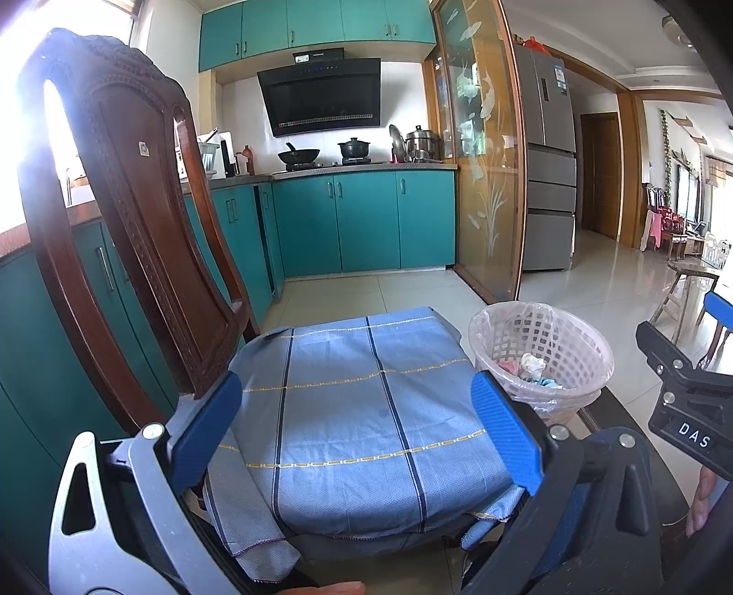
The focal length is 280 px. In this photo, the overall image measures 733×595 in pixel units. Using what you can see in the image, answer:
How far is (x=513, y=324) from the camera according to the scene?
512 mm

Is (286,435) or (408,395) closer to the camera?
(286,435)

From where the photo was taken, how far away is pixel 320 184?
176.8 cm

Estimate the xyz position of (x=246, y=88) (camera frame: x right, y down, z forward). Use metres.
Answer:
(-0.952, -1.806, 1.836)

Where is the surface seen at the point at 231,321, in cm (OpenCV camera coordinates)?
(-21.8, 4.7, 45.8)

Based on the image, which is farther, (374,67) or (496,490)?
(374,67)

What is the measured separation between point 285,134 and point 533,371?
7.645ft

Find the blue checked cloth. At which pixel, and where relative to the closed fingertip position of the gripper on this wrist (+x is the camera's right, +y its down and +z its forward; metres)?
(348, 412), offset (-0.009, 0.134, 0.247)

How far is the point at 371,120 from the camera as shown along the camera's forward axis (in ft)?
6.479

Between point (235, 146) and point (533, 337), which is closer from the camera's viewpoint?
point (533, 337)

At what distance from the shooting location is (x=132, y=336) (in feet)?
1.559

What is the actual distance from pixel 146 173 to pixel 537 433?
1.462 ft

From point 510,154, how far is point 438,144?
109.1cm

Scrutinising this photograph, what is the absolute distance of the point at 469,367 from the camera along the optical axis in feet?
1.403

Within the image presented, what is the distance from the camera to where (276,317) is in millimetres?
1577

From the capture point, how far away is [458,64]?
1298 mm

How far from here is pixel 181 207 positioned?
36.3 cm

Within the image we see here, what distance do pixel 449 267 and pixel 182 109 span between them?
200.4 cm
